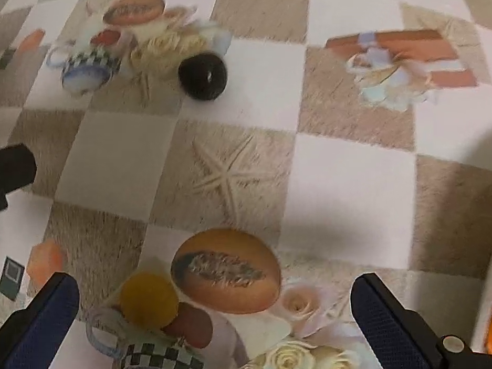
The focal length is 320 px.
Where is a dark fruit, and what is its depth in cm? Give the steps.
Pixel: (201, 72)
Endpoints: (181, 84), (226, 71)
Span in the image = √((226 - 181)² + (84 - 71)²) = 47 px
True span ≈ 2.5 cm
Depth = focal length · true span / span in the image = 320 · 2.5 / 47 = 17.0 cm
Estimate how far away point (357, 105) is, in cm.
16.0
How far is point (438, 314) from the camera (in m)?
0.119
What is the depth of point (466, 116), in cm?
14.4
